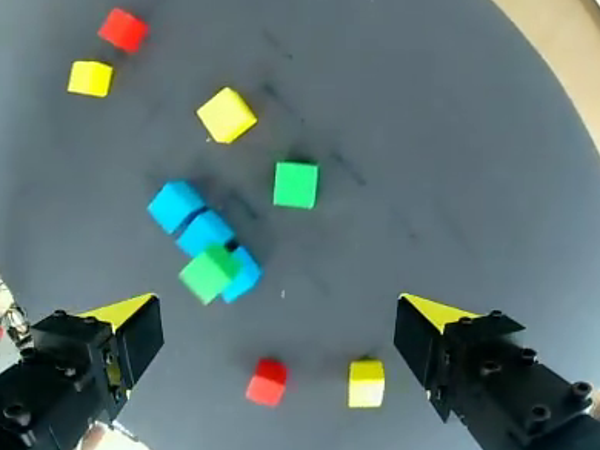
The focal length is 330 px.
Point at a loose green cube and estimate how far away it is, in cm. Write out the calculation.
Position in the image: (297, 185)
Endpoints: (294, 208), (297, 161)
Apparent size = sqrt((297 - 294)**2 + (208 - 161)**2) = 47 px
Real size ~ 3.5 cm
Distance from the camera = focal length * real size / apparent size = 330 * 3.5 / 47 = 24.6 cm
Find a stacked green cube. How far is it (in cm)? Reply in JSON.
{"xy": [208, 274], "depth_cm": 22.0}
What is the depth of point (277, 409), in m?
0.290
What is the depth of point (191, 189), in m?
0.274
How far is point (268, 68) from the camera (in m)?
0.261
